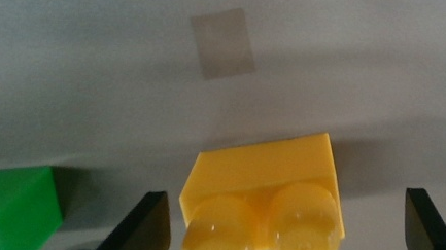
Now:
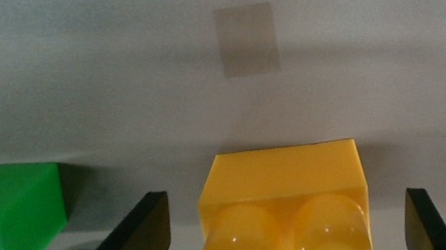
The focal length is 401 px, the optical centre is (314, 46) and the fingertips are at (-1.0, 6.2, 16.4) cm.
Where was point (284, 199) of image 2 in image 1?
[260, 189]
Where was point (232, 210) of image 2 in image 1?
[211, 201]
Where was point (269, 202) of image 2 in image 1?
[246, 192]
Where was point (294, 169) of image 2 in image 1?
[270, 162]
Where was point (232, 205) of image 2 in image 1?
[211, 196]
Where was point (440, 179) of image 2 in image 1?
[412, 167]
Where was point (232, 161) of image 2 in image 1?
[213, 157]
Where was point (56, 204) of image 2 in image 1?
[51, 205]
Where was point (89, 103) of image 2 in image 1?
[78, 108]
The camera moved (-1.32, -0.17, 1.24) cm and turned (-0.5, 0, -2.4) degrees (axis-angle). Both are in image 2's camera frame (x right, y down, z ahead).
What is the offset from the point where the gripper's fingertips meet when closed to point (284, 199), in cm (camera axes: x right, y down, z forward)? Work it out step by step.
Same point in image 1: (260, 189)
Lens distortion: small
Corrected for the turn = (260, 189) rotated by (0.5, 0, 2.4) degrees = (254, 183)
Disparity in x = 254 - 284 = -30 px
Pixels from centre = 254 - 314 = -60 px
Depth = (focal length * move right - pixels from centre * move ahead) / disparity = (401 * (-1.32) - (-60) * 1.24) / (-30) = (-529.32 - (-74.4)) / (-30) = -454.92 / (-30) = 15.2 cm
Right of the camera = (x - centre x) * depth / focal length = (284 - 314) * 15.2 / 401 = -1.1 cm
Down from the camera = (y - centre y) * depth / focal length = (199 - 46) * 15.2 / 401 = 5.8 cm
Offset = (right, down, depth) - fingertips = (-1.1, 5.8, 15.2) - (-1.0, 6.2, 16.4) = (-0.1, -0.4, -1.2) cm
Would closing now pinch that exact spot? yes
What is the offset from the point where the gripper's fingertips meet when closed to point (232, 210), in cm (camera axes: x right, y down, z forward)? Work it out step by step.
Same point in image 1: (211, 201)
Lens distortion: small
Corrected for the turn = (211, 201) rotated by (0.5, 0, 2.4) degrees = (205, 193)
Disparity in x = 205 - 232 = -27 px
Pixels from centre = 205 - 314 = -109 px
Depth = (focal length * move right - pixels from centre * move ahead) / disparity = (401 * (-1.32) - (-109) * 1.24) / (-27) = (-529.32 - (-135.16)) / (-27) = -394.16 / (-27) = 14.6 cm
Right of the camera = (x - centre x) * depth / focal length = (232 - 314) * 14.6 / 401 = -3.0 cm
Down from the camera = (y - centre y) * depth / focal length = (210 - 46) * 14.6 / 401 = 6.0 cm
Offset = (right, down, depth) - fingertips = (-3.0, 6.0, 14.6) - (-1.0, 6.2, 16.4) = (-2.0, -0.2, -1.8) cm
Would closing now pinch that exact spot? yes
